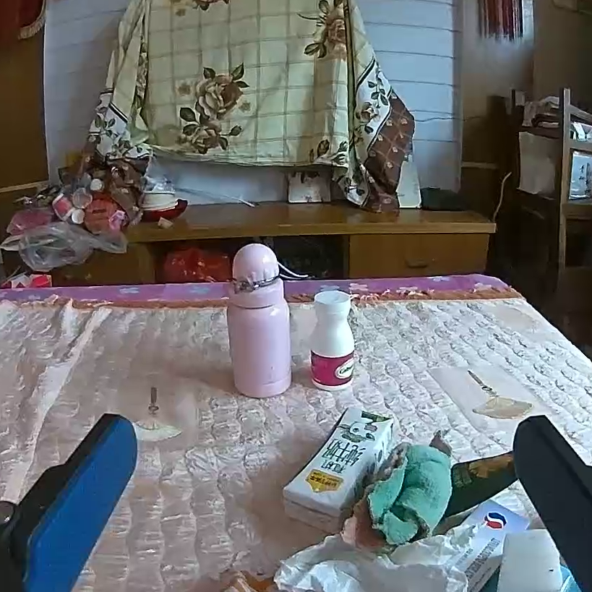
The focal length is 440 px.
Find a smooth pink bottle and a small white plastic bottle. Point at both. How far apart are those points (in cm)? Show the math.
Smooth pink bottle: at (256, 312), depth ≈ 45.2 cm
Small white plastic bottle: at (332, 342), depth ≈ 48.4 cm
Offset in the image plane ≈ 8.5 cm
Depth offset = 48.4 − 45.2 = 3.2 cm
Distance = √(offset in the image plane² + depth offset²) = √(8.5² + 3.2²) = 9.1 cm
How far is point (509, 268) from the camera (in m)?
1.731
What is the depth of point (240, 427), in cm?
43.8
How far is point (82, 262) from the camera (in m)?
1.354
